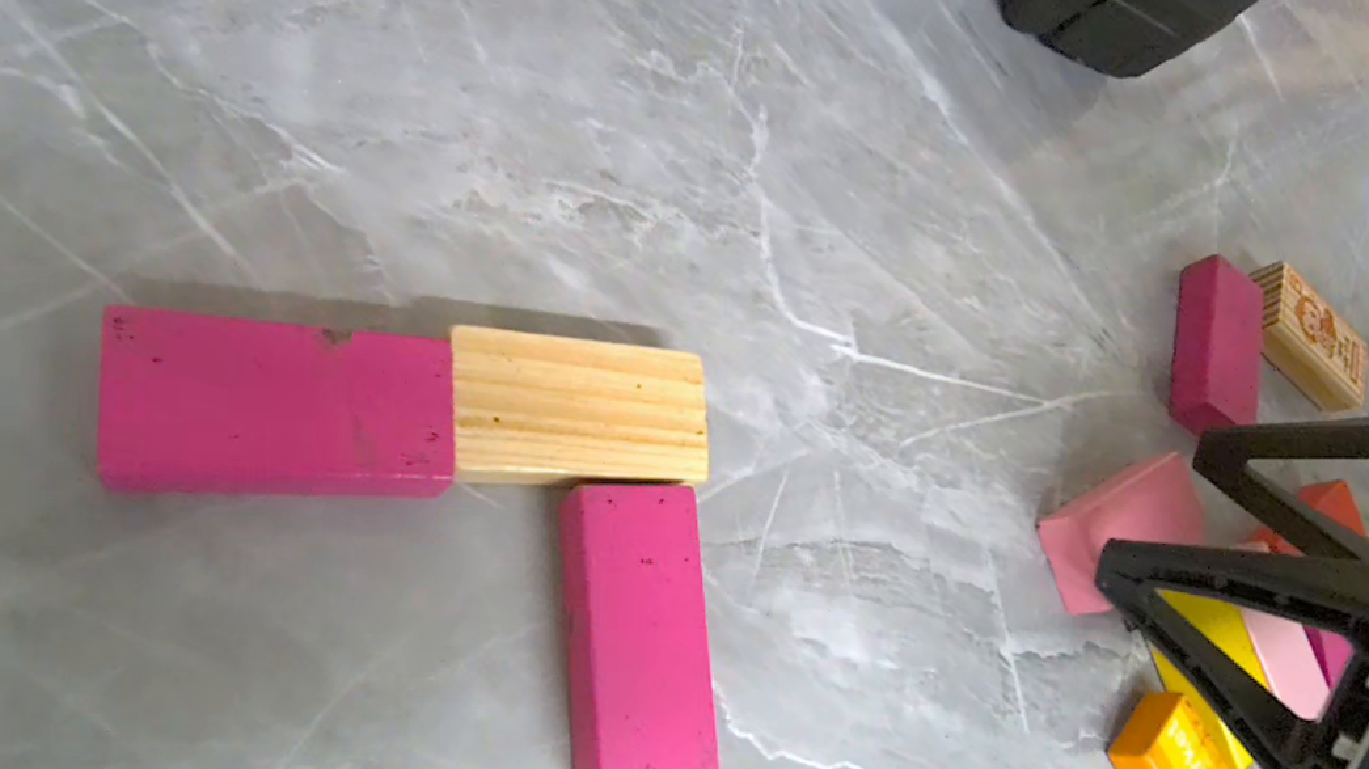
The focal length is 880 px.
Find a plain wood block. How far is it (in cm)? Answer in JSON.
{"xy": [573, 409], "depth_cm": 19.1}
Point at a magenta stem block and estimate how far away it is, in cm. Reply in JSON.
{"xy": [1218, 294], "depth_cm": 32.1}
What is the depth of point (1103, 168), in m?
0.326
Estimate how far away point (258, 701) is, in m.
0.165
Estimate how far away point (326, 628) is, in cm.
17.3
